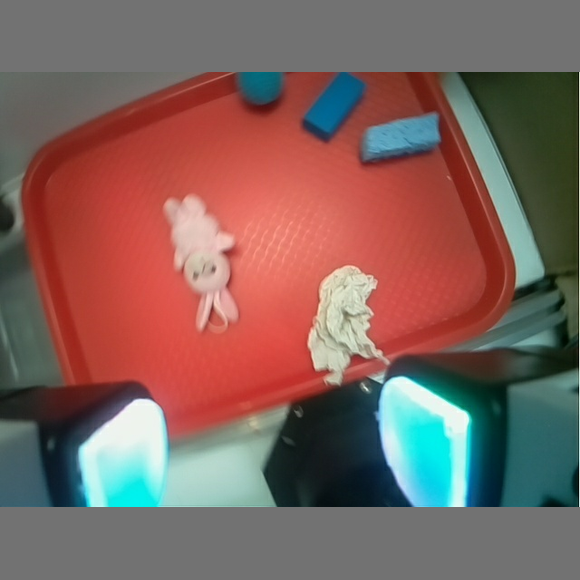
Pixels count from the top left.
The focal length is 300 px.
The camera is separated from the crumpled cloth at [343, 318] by twenty-four centimetres.
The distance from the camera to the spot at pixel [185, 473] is twenty-eight centimetres.
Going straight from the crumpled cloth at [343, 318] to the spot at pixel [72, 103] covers thirty-one centimetres.
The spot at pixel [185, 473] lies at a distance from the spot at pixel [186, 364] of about eleven centimetres.
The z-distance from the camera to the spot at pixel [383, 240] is twenty-seven centimetres.
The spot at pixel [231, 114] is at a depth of twenty-eight centimetres.
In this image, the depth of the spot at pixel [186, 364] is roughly twenty-eight centimetres.
